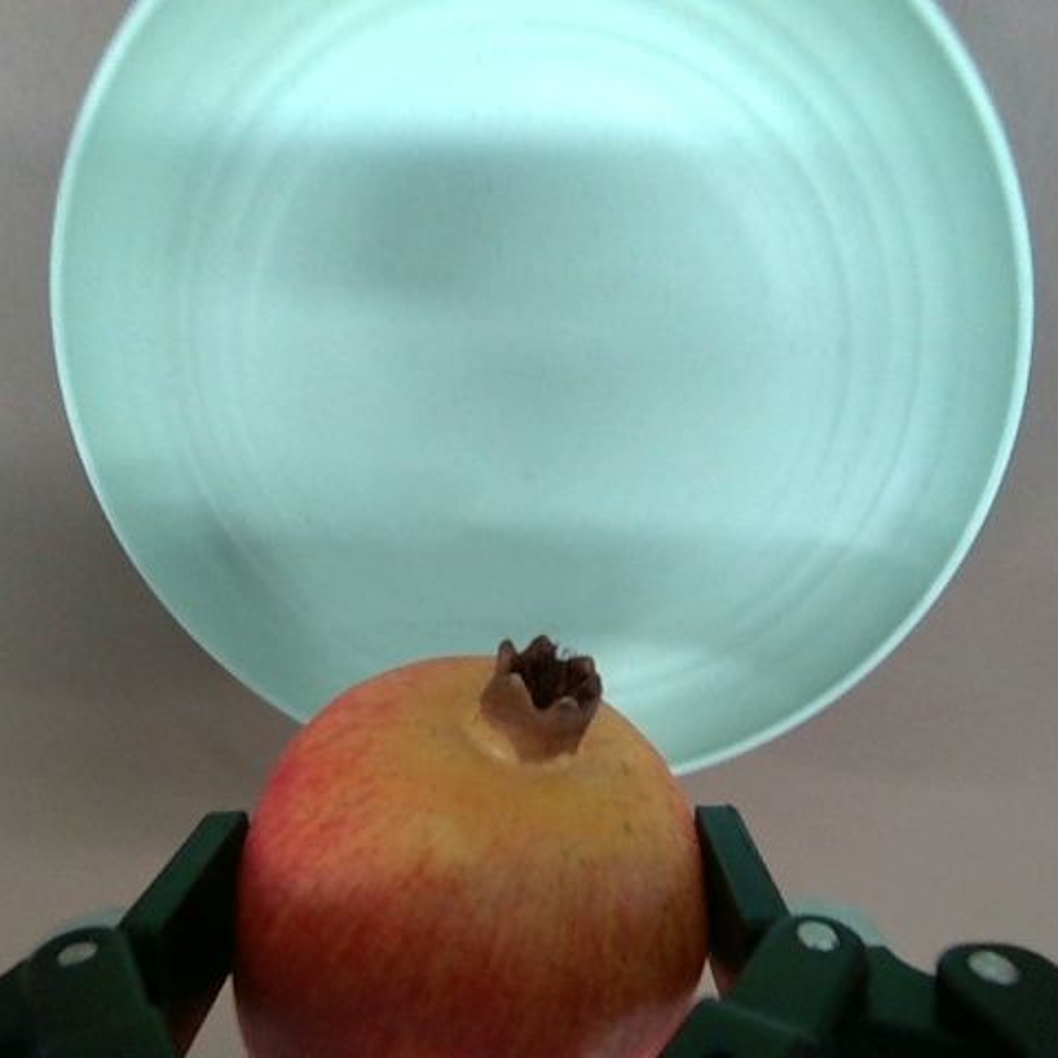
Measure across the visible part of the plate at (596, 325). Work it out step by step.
Physical size ≈ 22.8 cm
Edge pixels: (62, 385), (1026, 385)
Size in the image = 1026 - 62 = 964 px
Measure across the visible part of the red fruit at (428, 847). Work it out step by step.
Physical size ≈ 6.9 cm
Edge pixels: (245, 847), (697, 847)
Size in the image = 697 - 245 = 452 px
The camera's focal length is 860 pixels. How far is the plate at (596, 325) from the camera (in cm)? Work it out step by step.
Distance from the camera = focal length · physical size / size in the image = 860 · 22.8 / 964 = 20.3 cm
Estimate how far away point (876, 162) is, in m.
0.188
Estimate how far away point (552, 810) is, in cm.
12.2
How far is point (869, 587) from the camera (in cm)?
21.7
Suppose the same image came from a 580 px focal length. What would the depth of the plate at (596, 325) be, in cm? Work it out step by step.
Distance from the camera = focal length · physical size / size in the image = 580 · 22.8 / 964 = 13.7 cm
